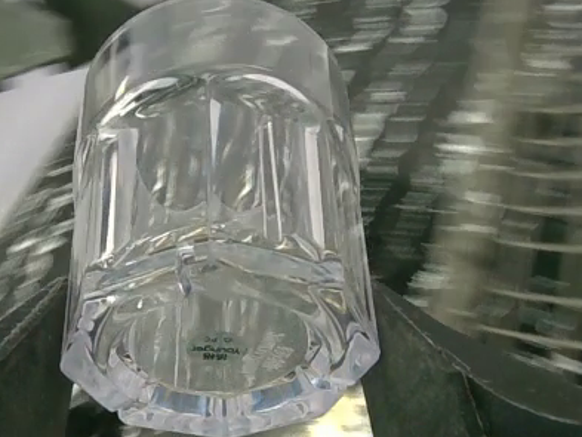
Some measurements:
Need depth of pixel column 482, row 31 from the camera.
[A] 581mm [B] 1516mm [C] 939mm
[A] 581mm
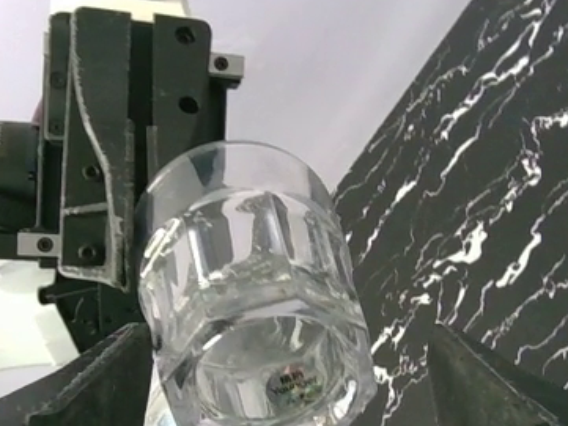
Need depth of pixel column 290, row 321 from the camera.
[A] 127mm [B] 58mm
[A] 127mm
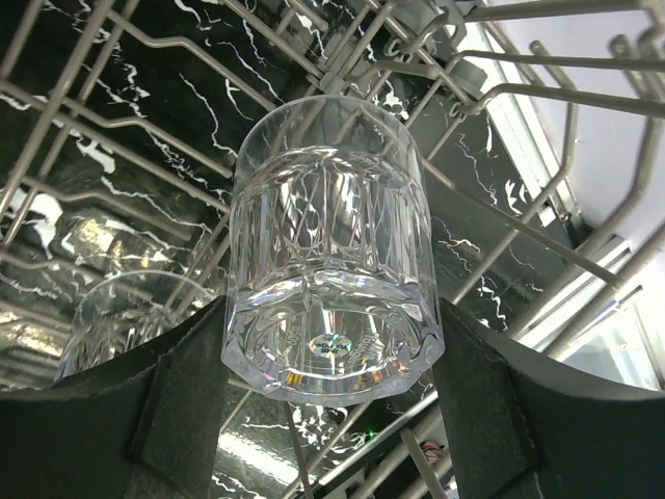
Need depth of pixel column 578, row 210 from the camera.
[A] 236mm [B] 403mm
[B] 403mm
